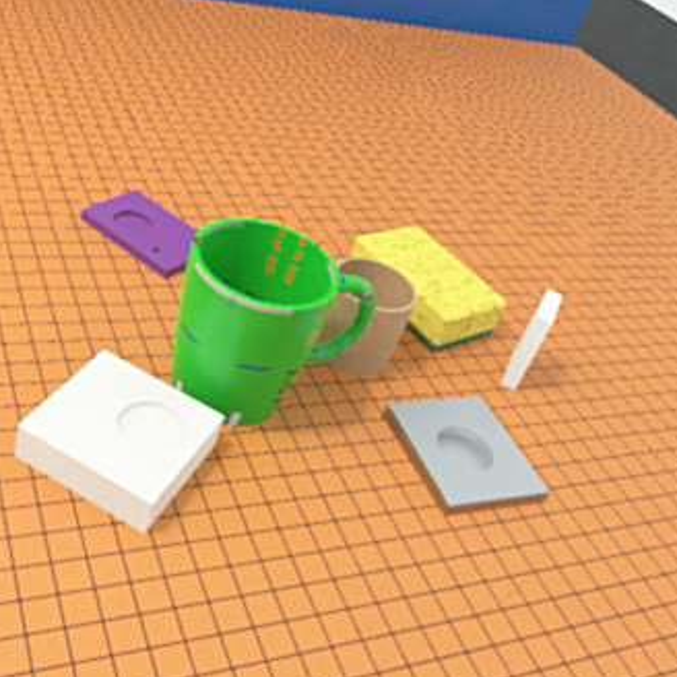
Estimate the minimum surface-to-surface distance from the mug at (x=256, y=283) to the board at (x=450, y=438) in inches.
1.6

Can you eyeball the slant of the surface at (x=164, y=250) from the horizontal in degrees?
1

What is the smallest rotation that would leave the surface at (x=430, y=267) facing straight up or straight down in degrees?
0

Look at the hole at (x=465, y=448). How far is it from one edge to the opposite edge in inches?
1.4

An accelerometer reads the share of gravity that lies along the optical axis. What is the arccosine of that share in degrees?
54

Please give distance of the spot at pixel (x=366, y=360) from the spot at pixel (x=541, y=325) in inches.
4.5

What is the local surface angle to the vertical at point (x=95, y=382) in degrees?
90

